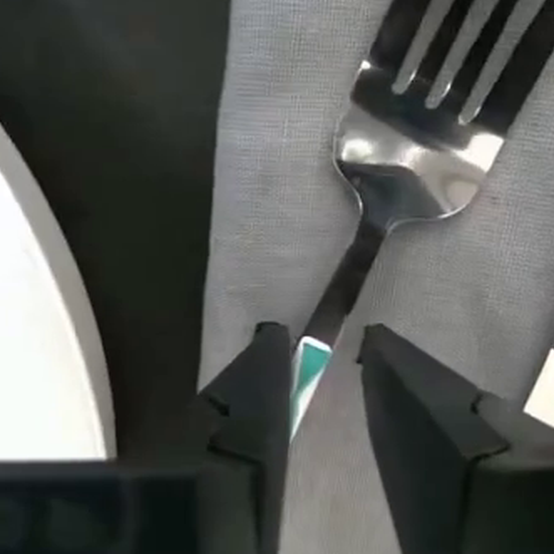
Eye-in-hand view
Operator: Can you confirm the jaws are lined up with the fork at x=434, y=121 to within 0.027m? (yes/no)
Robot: no
